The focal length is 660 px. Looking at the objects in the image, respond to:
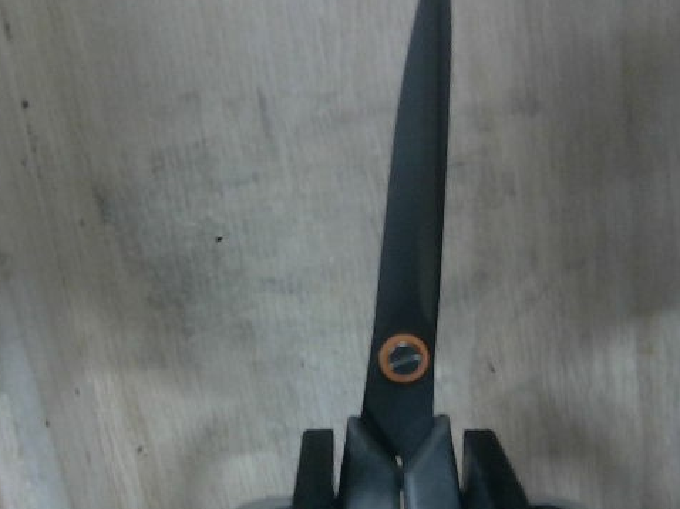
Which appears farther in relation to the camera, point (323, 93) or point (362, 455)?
point (323, 93)

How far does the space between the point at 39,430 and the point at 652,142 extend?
17.2 cm

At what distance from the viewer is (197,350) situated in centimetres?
18.5

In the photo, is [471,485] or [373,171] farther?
[373,171]

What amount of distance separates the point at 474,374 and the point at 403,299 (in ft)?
0.171

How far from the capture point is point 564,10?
0.553 ft

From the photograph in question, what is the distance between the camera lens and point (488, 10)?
0.170 meters

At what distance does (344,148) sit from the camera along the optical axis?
0.176m

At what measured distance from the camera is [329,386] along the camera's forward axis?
0.184 meters

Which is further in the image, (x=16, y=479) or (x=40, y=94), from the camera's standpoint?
(x=40, y=94)

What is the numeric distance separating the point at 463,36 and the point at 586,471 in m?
0.123

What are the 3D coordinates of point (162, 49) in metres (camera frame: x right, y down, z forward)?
(-0.047, -0.054, 0.176)

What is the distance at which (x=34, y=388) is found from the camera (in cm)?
16.4

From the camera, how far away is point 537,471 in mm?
183

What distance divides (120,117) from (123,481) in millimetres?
104

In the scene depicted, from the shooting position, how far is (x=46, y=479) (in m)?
0.163

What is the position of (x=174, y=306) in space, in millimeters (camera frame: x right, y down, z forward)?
(-46, 15, 184)

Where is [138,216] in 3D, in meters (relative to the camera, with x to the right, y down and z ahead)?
(-0.055, -0.010, 0.182)

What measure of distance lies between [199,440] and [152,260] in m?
0.053

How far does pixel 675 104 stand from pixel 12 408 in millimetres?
181

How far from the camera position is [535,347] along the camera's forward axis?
7.03 inches
